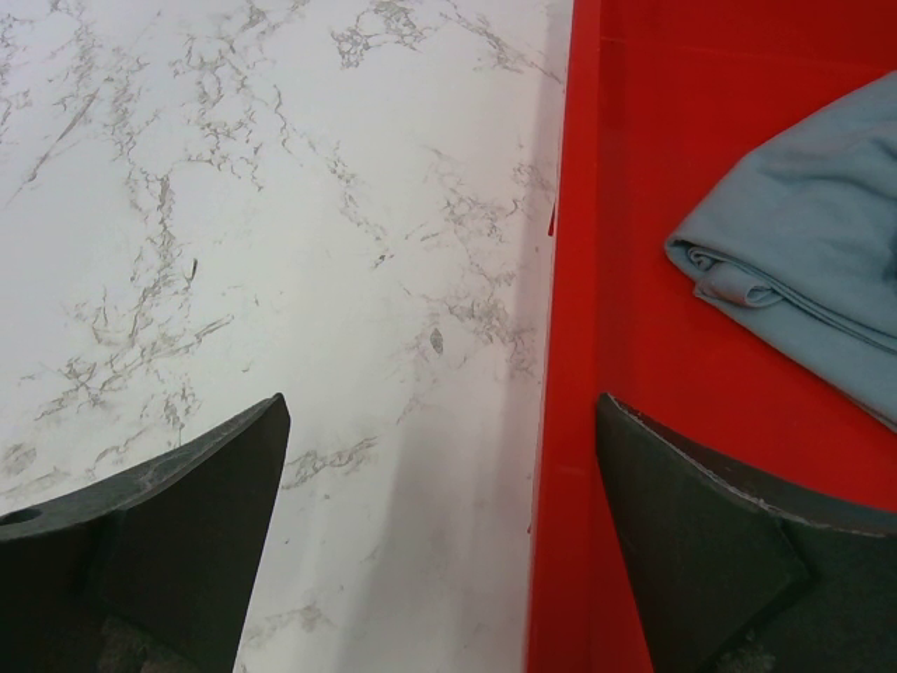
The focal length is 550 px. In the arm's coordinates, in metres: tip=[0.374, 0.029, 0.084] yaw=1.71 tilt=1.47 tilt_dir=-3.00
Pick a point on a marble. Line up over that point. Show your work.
Marble: pixel (262, 196)
Spot straight below the gripper: (434, 503)
Gap right in the picture ≈ -0.094 m
Gap up in the picture ≈ 0.164 m
Picture right, in the arm's axes = (cos(yaw), sin(yaw)) = (cos(1.71), sin(1.71)) = (-0.139, 0.990)
Picture up, in the arm's axes = (-sin(yaw), cos(yaw)) = (-0.990, -0.139)
Move = gap right · picture right + gap up · picture up = -0.094 · (-0.139, 0.990) + 0.164 · (-0.990, -0.139) = (-0.149, -0.116) m
New position = tip + move = (0.374, 0.029) + (-0.149, -0.116) = (0.225, -0.087) m
Length of the move = √((-0.149)² + (-0.116)²) = 0.189 m
Lined up to begin with (within 0.02 m)? 0.189 ≥ 0.02, so no
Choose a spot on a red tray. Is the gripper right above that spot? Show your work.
Red tray: pixel (680, 84)
Spot straight below the gripper: (434, 503)
Gap right in the picture ≈ 0.158 m
Gap up in the picture ≈ 0.268 m
Picture right, in the arm's axes = (cos(yaw), sin(yaw)) = (cos(1.71), sin(1.71)) = (-0.139, 0.990)
Picture up, in the arm's axes = (-sin(yaw), cos(yaw)) = (-0.990, -0.139)
Move = gap right · picture right + gap up · picture up = 0.158 · (-0.139, 0.990) + 0.268 · (-0.990, -0.139) = (-0.287, 0.119) m
New position = tip + move = (0.374, 0.029) + (-0.287, 0.119) = (0.087, 0.148) m
Length of the move = √((-0.287)² + 0.119²) = 0.311 m
Lined up (within 0.02 m)? 0.311 ≥ 0.02, so no
